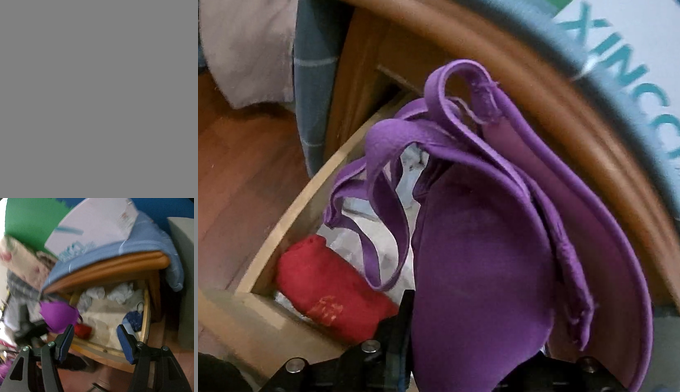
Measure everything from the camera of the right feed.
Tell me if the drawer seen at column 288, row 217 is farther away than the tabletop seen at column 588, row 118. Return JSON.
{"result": true}

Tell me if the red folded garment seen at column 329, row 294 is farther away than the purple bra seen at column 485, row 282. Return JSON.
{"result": true}

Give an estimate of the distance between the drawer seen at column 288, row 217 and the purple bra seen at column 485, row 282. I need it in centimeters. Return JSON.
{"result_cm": 16.2}

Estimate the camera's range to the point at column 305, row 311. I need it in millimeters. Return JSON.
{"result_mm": 168}

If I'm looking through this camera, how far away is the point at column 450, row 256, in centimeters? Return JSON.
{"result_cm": 7.8}

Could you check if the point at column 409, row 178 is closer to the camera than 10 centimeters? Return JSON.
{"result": false}

